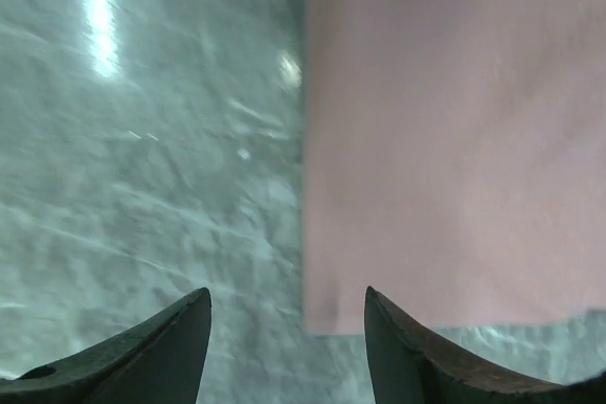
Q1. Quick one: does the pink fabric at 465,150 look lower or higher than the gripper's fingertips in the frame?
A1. higher

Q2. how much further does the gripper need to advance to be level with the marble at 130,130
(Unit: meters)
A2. 0.069 m

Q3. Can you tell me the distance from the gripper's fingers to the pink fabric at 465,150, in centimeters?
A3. 11.7 cm

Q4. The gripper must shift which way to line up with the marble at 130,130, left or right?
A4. left

